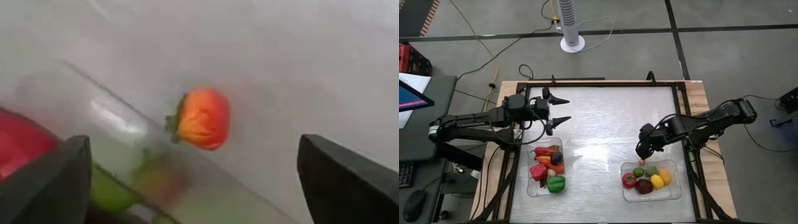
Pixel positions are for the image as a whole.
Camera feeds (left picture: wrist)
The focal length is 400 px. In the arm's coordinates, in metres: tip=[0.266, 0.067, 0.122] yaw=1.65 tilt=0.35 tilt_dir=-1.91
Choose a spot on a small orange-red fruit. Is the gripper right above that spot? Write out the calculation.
Small orange-red fruit: at (200, 118)
Going straight down, the gripper lands at: (250, 72)
Gap right in the image ≈ -0.022 m
Gap up in the image ≈ -0.021 m
Image right, in the arm's axes = (cos(yaw), sin(yaw)) = (cos(1.65), sin(1.65)) = (-0.079, 0.997)
Image up, in the arm's axes = (-sin(yaw), cos(yaw)) = (-0.997, -0.079)
Move = gap right × image right + gap up × image up = -0.022 × (-0.079, 0.997) + (-0.021) × (-0.997, -0.079) = (0.023, -0.020) m
Goal = tip + move = (0.266, 0.067) + (0.023, -0.020) = (0.289, 0.047) m
Distance to move = √(0.023² + (-0.020)²) = 0.030 m
Lined up (within 0.02 m)? 0.030 ≥ 0.02, so no
